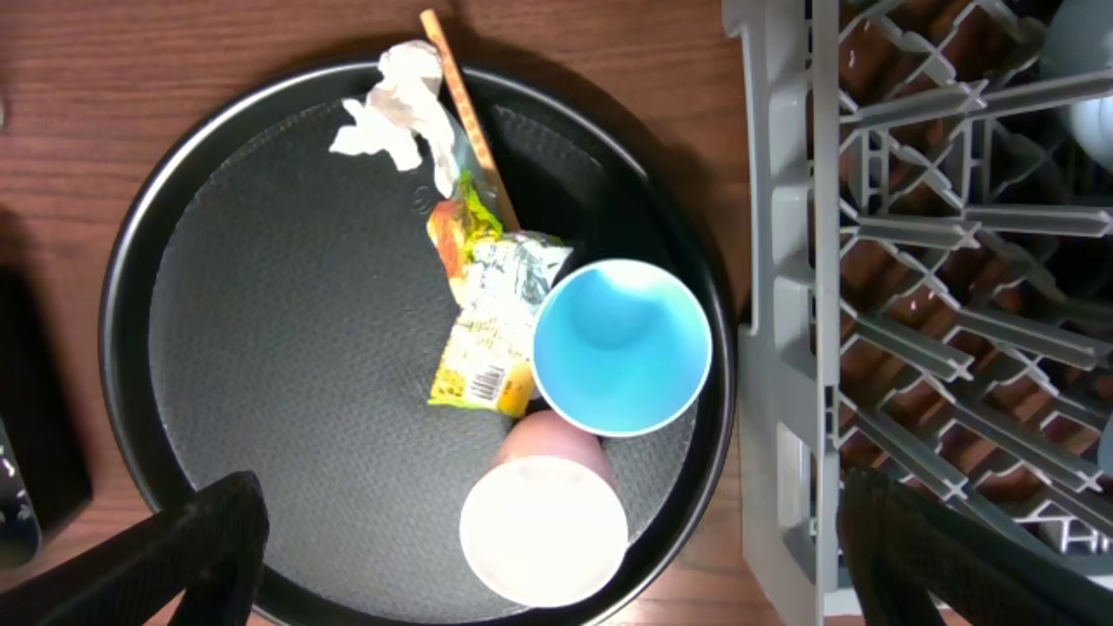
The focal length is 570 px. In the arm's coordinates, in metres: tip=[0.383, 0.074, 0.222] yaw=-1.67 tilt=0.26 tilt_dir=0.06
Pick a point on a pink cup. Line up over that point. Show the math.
Pink cup: pixel (543, 515)
Going straight down, the gripper lands at: (570, 312)
Gap right in the image ≈ -0.010 m
Gap up in the image ≈ -0.084 m
Image right, in the arm's axes = (cos(yaw), sin(yaw)) = (cos(-1.67), sin(-1.67)) = (-0.099, -0.995)
Image up, in the arm's axes = (-sin(yaw), cos(yaw)) = (0.995, -0.099)
Move = gap right · image right + gap up · image up = -0.010 · (-0.099, -0.995) + (-0.084) · (0.995, -0.099) = (-0.083, 0.018) m
Goal = tip + move = (0.383, 0.074) + (-0.083, 0.018) = (0.300, 0.092) m
Distance to move = √((-0.083)² + 0.018²) = 0.085 m
Already lined up (within 0.02 m)? 0.085 ≥ 0.02, so no
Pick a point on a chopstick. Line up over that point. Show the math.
Chopstick: pixel (454, 77)
Going straight down, the gripper lands at: (570, 312)
Gap right in the image ≈ -0.057 m
Gap up in the image ≈ 0.117 m
Image right, in the arm's axes = (cos(yaw), sin(yaw)) = (cos(-1.67), sin(-1.67)) = (-0.099, -0.995)
Image up, in the arm's axes = (-sin(yaw), cos(yaw)) = (0.995, -0.099)
Move = gap right · image right + gap up · image up = -0.057 · (-0.099, -0.995) + 0.117 · (0.995, -0.099) = (0.122, 0.045) m
Goal = tip + move = (0.383, 0.074) + (0.122, 0.045) = (0.505, 0.119) m
Distance to move = √(0.122² + 0.045²) = 0.130 m
Already lined up (within 0.02 m)? 0.130 ≥ 0.02, so no
